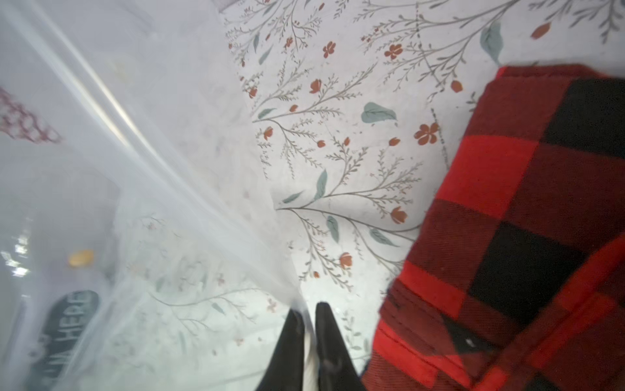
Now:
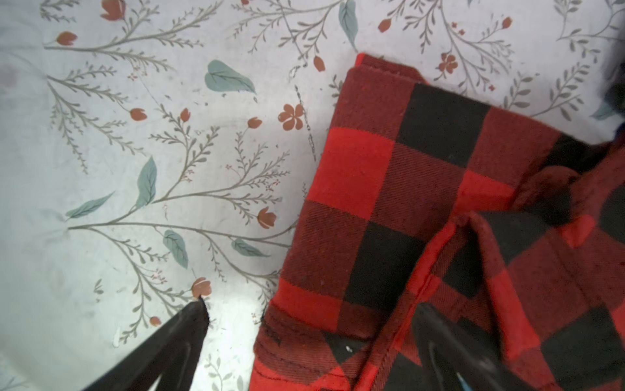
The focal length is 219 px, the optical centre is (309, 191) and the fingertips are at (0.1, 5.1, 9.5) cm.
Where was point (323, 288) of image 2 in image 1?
[444, 275]
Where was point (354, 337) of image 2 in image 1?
[477, 333]
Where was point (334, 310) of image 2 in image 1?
[456, 299]
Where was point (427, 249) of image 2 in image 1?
[590, 261]
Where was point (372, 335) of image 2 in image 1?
[501, 340]
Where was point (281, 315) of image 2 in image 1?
[402, 288]
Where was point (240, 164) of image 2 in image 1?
[380, 172]
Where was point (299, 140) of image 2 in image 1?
[433, 152]
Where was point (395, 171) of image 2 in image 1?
[537, 172]
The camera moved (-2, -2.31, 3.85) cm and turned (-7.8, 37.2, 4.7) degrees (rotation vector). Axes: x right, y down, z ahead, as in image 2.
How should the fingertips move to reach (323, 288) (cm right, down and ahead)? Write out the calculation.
Match in image 1: (444, 275)
Lens distortion: small
Corrected for the turn = (444, 275) rotated by (7.8, -37.2, -4.7) degrees = (290, 228)
Shift in y = 228 - 288 = -60 px
Pixels from centre = 228 - 191 = 37 px
Depth = (focal length · move down - pixels from centre · move ahead) / shift = (219 · (-2.31) - 37 · 3.85) / (-60) = (-505.89 - 142.45) / (-60) = -648.34 / (-60) = 10.8 cm
Right of the camera ≈ 0.7 cm
Down from the camera ≈ 4.5 cm
Offset = (right, down, depth) - fingertips = (0.7, 4.5, 10.8) - (0.1, 5.1, 9.5) = (0.6, -0.6, 1.3) cm
Between the fingers? maybe
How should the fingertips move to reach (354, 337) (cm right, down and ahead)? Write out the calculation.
Match in image 1: (477, 333)
Lens distortion: small
Corrected for the turn = (477, 333) rotated by (7.8, -37.2, -4.7) degrees = (313, 264)
Shift in y = 264 - 337 = -73 px
Pixels from centre = 264 - 191 = 73 px
Depth = (focal length · move down - pixels from centre · move ahead) / shift = (219 · (-2.31) - 73 · 3.85) / (-73) = (-505.89 - 281.05) / (-73) = -786.94 / (-73) = 10.8 cm
Right of the camera ≈ 2.2 cm
Down from the camera ≈ 6.7 cm
Offset = (right, down, depth) - fingertips = (2.2, 6.7, 10.8) - (0.1, 5.1, 9.5) = (2.1, 1.6, 1.3) cm
Between the fingers? no
